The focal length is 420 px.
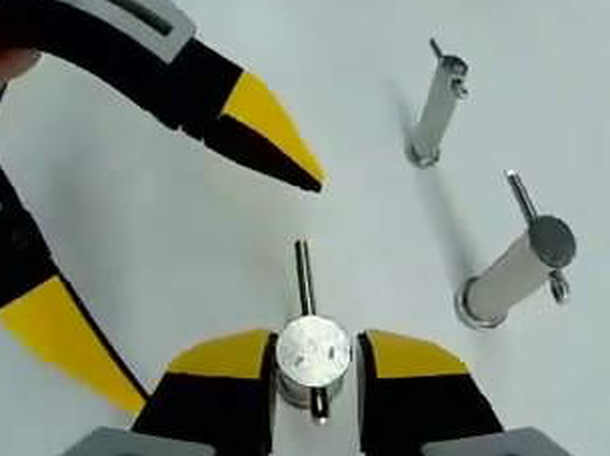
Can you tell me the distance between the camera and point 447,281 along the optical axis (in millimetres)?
183

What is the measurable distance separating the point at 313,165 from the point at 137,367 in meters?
0.11

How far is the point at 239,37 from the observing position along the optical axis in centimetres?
25.9

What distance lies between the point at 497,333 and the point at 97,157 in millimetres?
219

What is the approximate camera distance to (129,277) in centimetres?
17.9

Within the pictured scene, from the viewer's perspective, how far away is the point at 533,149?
220 millimetres

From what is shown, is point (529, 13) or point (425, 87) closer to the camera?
point (425, 87)

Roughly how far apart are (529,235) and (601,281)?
0.10m

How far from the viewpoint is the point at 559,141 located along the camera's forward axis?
223 mm

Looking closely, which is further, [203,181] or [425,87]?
[425,87]

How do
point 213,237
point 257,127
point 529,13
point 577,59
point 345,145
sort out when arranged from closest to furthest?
point 257,127
point 213,237
point 345,145
point 577,59
point 529,13

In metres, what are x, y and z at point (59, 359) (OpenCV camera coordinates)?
(-0.064, 0.038, 0.096)

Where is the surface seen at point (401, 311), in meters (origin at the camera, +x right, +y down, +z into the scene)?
(0.041, 0.036, 0.177)

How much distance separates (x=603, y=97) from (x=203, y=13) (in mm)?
307

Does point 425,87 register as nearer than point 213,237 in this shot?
No

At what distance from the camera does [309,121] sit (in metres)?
0.23

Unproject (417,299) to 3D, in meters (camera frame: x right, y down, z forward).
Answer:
(0.048, 0.032, 0.179)

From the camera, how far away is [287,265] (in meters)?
0.19

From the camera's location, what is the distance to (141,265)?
18.2cm

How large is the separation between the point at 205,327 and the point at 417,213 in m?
0.11

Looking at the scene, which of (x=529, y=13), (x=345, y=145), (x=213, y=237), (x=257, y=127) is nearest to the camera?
(x=257, y=127)

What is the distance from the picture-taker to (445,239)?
0.19 m

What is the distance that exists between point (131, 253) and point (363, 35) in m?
0.20
